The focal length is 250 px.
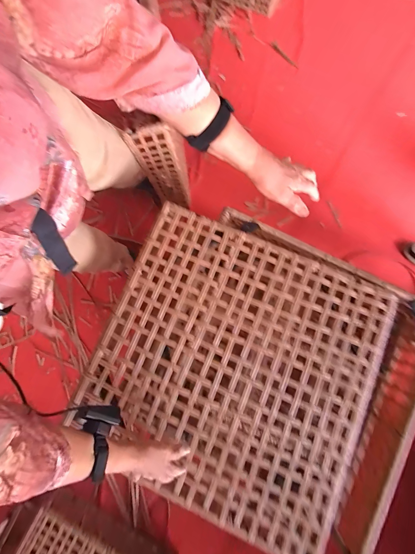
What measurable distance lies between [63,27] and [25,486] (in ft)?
1.58

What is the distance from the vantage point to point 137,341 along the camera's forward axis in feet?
2.02

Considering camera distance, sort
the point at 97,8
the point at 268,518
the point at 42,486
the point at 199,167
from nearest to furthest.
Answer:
the point at 97,8 < the point at 42,486 < the point at 268,518 < the point at 199,167

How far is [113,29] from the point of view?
21.7 cm

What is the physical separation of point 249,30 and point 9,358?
223.9 centimetres

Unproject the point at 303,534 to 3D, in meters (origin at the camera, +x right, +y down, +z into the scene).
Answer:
(0.200, 0.537, 0.586)

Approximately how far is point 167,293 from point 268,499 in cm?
49.9

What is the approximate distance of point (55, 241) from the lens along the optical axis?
1.249 feet

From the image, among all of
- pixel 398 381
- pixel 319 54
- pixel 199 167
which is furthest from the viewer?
pixel 319 54

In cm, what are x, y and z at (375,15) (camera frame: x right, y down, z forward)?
(99.9, -155.8, 138.0)

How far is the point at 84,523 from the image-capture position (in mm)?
1201

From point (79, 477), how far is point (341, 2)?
244.6 cm

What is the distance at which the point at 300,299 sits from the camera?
63.3 cm

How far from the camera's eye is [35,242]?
0.35 meters

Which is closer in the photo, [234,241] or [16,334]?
[234,241]

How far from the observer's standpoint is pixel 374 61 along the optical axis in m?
1.37

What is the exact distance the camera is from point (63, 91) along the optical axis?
19.23 inches

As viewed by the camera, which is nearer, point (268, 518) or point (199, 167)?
point (268, 518)

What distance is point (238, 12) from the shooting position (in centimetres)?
136.3

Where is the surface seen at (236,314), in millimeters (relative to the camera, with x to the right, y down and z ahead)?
(70, 88, 621)

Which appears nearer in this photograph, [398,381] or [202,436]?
[202,436]

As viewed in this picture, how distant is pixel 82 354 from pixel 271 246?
3.673ft
